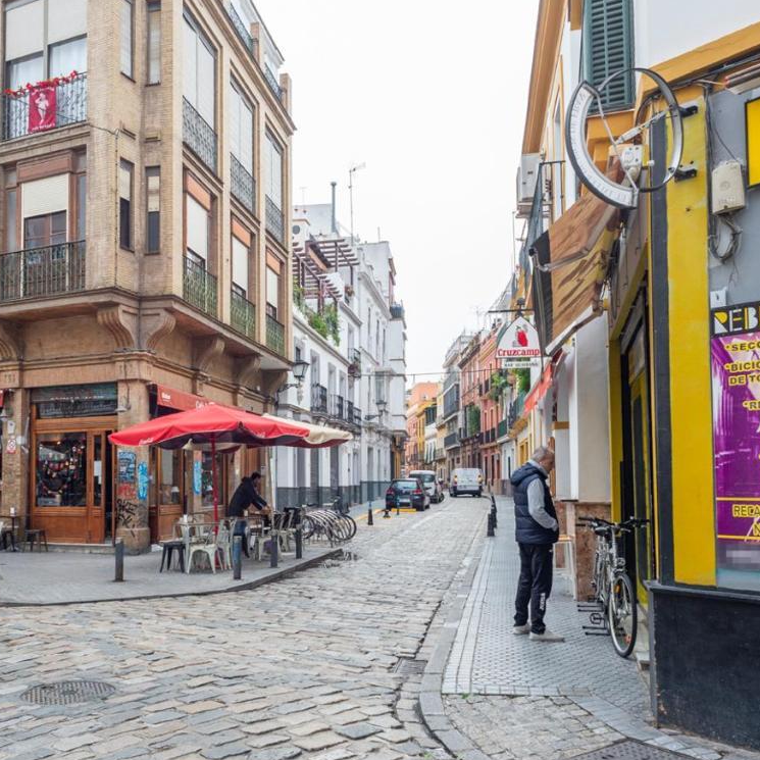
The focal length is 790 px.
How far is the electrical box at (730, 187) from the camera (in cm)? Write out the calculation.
Opposite edges: (728, 159), (728, 213)
Real size ≈ 31.8 cm
Size in pixels = 213 - 159 = 54 px
Depth = focal length * real size / size in pixels = 790 * 31.8 / 54 = 465.2 cm
